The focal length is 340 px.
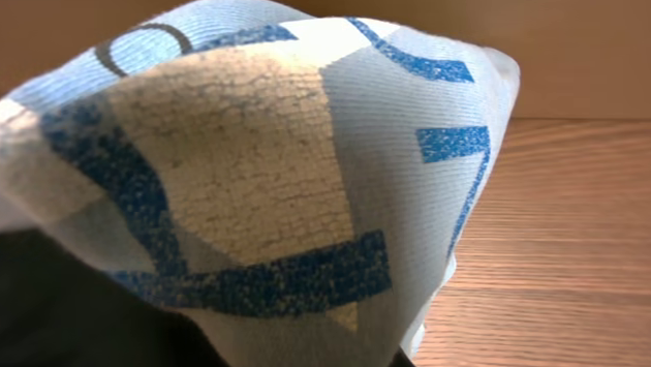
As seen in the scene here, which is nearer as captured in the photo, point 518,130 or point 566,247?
point 566,247

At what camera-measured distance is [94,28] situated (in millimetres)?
226

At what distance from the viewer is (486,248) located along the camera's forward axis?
308mm

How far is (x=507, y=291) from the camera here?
0.297 m

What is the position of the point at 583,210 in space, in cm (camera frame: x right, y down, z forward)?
(24.3, 2.5, 31.2)

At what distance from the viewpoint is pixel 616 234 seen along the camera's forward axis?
30.4 centimetres

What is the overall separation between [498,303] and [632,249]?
0.133 meters

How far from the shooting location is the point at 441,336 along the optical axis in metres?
0.290

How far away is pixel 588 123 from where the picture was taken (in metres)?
0.329

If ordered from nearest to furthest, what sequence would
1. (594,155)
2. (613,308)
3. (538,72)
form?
(538,72)
(613,308)
(594,155)

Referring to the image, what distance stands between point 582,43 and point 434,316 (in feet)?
0.765

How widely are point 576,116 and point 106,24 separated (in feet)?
1.311

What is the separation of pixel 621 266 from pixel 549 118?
0.148 m

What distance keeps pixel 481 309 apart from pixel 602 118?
0.723 ft

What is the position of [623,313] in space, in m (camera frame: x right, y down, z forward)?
(0.257, 0.112, 0.285)

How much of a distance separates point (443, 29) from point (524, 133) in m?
0.188

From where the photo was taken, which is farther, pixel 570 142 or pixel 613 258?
pixel 570 142

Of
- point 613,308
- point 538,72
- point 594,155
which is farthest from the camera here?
point 594,155

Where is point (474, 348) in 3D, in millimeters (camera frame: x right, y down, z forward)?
(128, 142, 286)

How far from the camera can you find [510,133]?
0.339 m

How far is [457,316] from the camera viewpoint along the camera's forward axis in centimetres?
29.4

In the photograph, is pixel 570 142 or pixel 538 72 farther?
pixel 570 142

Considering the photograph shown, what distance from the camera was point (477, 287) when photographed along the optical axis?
0.983 ft
